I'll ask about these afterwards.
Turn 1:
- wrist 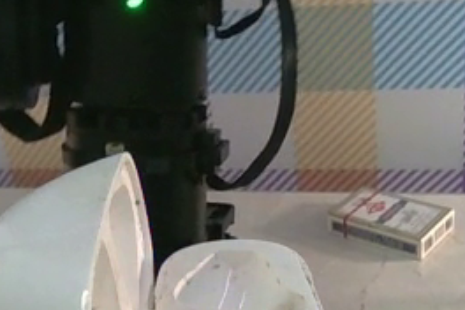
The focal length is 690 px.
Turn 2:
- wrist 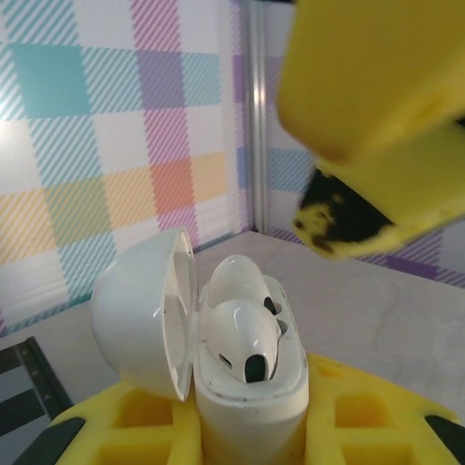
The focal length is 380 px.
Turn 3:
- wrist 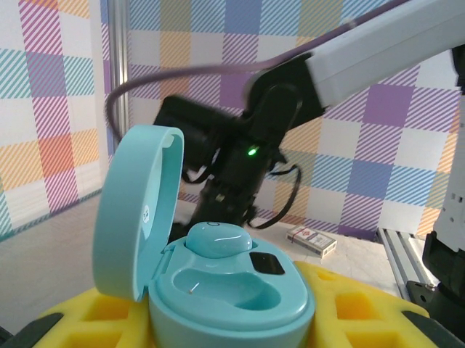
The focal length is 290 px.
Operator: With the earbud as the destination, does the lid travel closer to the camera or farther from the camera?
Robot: Farther.
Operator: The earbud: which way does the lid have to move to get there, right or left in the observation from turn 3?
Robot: Right.
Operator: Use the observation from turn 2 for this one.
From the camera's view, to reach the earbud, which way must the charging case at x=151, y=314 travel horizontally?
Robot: Right.
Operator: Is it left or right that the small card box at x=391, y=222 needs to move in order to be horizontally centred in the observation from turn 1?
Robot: Left.
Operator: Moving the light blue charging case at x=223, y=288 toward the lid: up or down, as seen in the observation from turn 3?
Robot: Up.
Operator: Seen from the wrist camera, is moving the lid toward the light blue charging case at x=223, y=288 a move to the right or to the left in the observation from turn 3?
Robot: Right.
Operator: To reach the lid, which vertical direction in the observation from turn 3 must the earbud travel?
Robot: Up.
